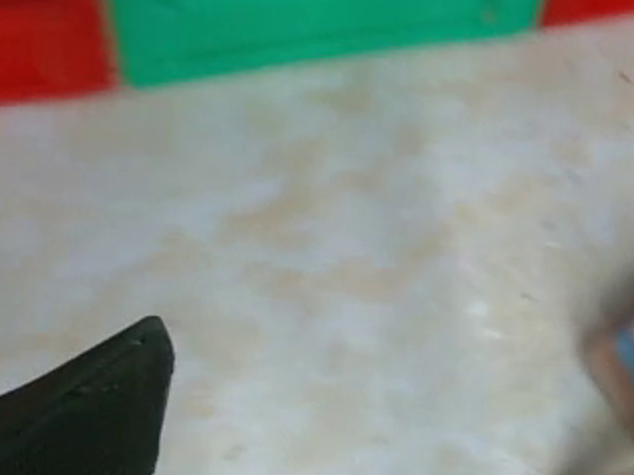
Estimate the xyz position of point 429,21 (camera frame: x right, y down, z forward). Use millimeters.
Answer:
(33, -62, 247)

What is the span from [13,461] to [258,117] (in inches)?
7.52

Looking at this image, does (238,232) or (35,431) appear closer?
(35,431)

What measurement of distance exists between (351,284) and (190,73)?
85mm

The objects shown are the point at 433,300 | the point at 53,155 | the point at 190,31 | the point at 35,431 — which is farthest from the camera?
the point at 433,300

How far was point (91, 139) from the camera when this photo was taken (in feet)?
0.87

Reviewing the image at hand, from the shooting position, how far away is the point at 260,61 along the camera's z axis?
0.800 feet

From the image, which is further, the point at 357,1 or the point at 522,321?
the point at 522,321

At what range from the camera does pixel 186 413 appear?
0.891ft

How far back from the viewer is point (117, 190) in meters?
0.27

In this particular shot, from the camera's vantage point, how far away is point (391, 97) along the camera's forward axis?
28.2cm

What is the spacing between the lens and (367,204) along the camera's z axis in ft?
0.92

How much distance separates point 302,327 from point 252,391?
0.082 ft

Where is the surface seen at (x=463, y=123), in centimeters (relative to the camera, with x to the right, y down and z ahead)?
(5.0, -3.8, 28.7)

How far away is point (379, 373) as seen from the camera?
0.28 metres

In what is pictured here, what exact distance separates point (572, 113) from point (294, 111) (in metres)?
0.10

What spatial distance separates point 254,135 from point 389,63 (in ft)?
0.16

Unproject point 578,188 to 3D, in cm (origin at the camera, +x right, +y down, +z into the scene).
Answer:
(9.2, -1.7, 29.5)

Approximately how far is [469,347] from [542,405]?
0.03m

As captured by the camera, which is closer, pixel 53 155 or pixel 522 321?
pixel 53 155

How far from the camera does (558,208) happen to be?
293mm

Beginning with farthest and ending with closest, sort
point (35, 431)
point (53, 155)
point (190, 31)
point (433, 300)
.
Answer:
point (433, 300) > point (53, 155) > point (190, 31) > point (35, 431)

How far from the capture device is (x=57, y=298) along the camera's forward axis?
10.43 inches
